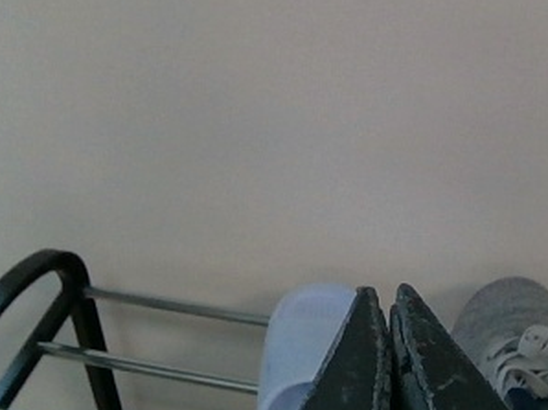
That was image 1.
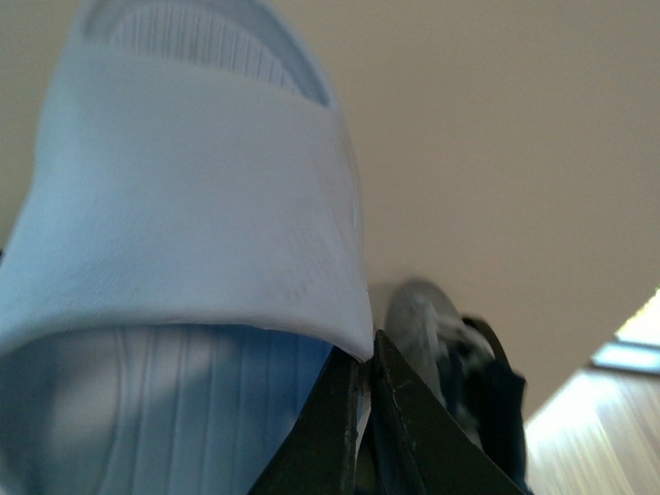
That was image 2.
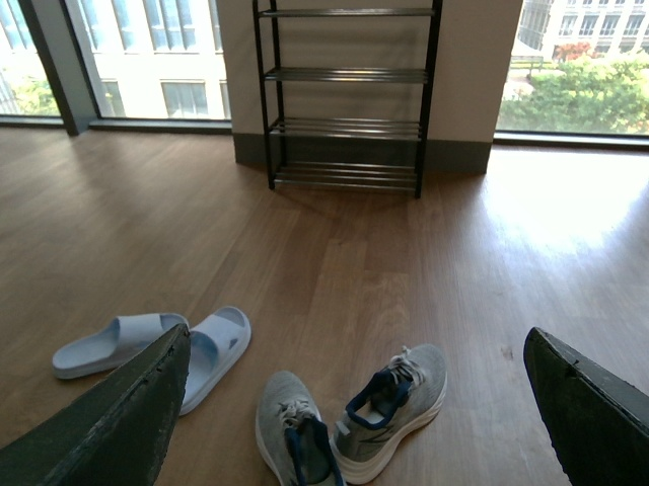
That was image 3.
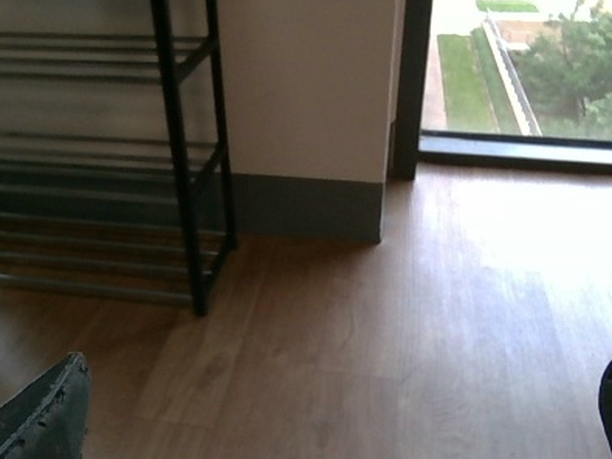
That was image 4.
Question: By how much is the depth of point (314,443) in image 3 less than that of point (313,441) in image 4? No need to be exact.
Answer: 20 centimeters.

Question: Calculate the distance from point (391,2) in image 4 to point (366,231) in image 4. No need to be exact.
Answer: 38 centimeters.

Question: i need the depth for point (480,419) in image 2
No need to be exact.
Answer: 33 centimeters.

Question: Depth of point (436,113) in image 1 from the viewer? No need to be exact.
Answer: 45 centimeters.

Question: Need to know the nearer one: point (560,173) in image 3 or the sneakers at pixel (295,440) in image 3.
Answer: The sneakers at pixel (295,440) in image 3.

